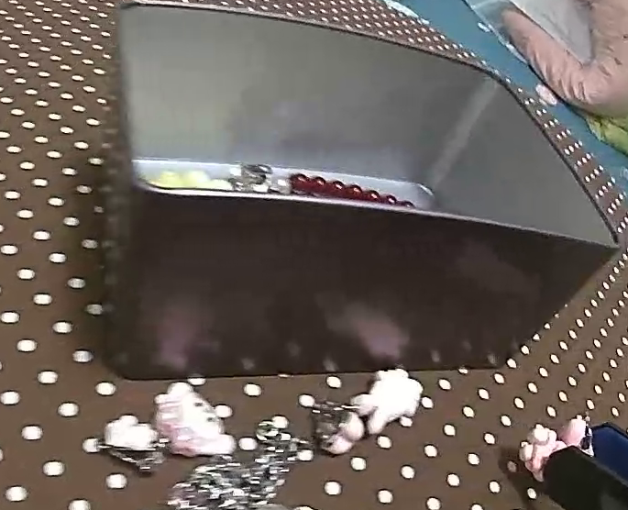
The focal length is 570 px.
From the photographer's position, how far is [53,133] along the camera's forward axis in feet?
0.686

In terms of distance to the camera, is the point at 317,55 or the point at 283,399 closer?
the point at 283,399

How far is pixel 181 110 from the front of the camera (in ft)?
0.642

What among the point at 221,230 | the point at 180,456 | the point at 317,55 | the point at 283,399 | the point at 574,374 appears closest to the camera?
the point at 221,230

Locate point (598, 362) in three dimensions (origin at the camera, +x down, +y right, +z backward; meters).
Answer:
(0.039, 0.129, -0.230)

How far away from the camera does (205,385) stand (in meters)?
0.155

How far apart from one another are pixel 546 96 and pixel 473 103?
127.8 cm

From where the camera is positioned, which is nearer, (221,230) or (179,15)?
(221,230)

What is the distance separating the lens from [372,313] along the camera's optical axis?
0.151 metres

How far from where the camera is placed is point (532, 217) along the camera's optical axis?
0.196 m

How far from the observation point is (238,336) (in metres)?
0.145

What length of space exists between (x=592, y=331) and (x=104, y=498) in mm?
221

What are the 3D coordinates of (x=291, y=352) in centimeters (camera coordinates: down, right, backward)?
(2.7, -0.6, -15.8)

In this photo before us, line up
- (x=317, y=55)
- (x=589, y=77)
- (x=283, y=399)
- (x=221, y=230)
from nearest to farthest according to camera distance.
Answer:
(x=221, y=230) < (x=283, y=399) < (x=317, y=55) < (x=589, y=77)

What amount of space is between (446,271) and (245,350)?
5.8cm

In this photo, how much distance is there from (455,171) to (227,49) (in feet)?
0.357

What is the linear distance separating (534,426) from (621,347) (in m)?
0.091

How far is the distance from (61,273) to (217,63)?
87 millimetres

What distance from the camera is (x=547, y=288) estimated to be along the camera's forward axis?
0.536ft

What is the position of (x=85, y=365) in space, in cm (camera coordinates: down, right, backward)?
(3.0, -6.3, -14.6)

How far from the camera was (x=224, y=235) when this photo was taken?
11.5cm

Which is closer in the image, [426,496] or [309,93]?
[426,496]

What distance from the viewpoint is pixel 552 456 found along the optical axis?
0.522ft
